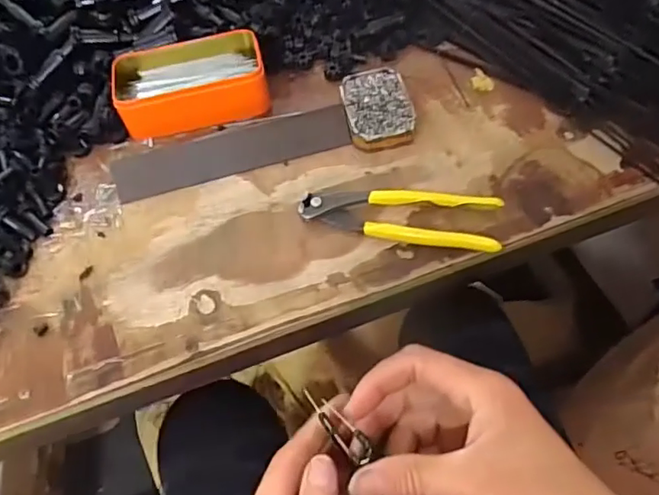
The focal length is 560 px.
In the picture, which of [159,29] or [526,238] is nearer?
[526,238]

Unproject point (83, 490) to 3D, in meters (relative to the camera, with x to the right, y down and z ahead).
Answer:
(-0.468, 0.461, 1.057)

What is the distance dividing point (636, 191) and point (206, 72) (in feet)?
1.37

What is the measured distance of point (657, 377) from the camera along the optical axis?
2.203 ft

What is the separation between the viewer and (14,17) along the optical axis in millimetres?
556

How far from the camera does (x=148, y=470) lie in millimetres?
1089

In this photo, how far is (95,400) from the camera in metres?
0.41

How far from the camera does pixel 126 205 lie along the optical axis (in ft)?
1.65

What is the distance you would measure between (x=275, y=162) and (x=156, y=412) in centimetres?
77.0

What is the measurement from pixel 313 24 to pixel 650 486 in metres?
0.70

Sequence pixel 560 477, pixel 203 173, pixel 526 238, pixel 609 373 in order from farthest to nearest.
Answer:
1. pixel 609 373
2. pixel 203 173
3. pixel 526 238
4. pixel 560 477

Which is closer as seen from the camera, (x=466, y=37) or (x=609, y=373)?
(x=466, y=37)

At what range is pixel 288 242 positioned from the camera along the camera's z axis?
469 mm

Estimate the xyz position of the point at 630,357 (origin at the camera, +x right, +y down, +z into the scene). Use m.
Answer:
(0.390, 0.143, 0.719)

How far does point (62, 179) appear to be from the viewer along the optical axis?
52.0 cm

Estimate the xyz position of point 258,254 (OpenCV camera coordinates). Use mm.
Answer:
(-60, 6, 465)

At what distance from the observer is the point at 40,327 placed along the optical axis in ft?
1.44

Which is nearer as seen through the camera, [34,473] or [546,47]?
[546,47]

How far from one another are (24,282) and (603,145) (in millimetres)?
507

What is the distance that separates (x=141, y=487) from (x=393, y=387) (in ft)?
3.19

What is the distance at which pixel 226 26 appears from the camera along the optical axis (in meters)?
0.55

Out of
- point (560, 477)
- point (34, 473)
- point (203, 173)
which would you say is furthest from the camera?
point (34, 473)

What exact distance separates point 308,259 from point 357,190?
0.260 ft
